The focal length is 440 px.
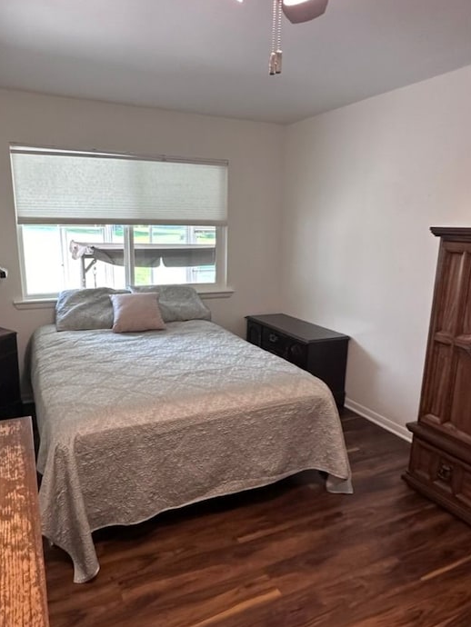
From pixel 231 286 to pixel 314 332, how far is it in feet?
3.33

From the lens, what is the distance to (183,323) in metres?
3.78

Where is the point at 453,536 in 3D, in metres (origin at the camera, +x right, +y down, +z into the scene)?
(1.07, 1.10, 2.16)

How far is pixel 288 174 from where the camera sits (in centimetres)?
431

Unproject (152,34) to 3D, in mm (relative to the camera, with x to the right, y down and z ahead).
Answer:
(-406, -1358, 2179)

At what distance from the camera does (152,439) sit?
2.02 meters

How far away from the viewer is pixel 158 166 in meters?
3.88

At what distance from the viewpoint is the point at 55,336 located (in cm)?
326

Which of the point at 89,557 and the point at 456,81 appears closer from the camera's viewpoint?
the point at 89,557

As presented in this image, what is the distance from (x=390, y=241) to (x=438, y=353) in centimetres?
108

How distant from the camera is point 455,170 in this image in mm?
2719

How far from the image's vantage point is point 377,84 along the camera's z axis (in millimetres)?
2966

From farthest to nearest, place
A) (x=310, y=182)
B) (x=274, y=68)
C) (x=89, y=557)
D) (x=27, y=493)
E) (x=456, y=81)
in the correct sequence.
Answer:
(x=310, y=182) → (x=456, y=81) → (x=89, y=557) → (x=274, y=68) → (x=27, y=493)

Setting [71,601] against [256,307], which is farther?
[256,307]

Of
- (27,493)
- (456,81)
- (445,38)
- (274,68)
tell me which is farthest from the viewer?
(456,81)

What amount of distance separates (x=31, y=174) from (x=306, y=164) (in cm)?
233

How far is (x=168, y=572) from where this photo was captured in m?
1.89

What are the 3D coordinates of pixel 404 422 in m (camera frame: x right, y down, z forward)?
(1.21, 0.78, 3.18)

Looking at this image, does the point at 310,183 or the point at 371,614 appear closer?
the point at 371,614

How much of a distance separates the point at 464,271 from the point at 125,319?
2364mm

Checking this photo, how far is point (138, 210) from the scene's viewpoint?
12.6 ft

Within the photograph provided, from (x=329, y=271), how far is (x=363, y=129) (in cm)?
113

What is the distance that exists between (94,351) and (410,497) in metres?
2.13
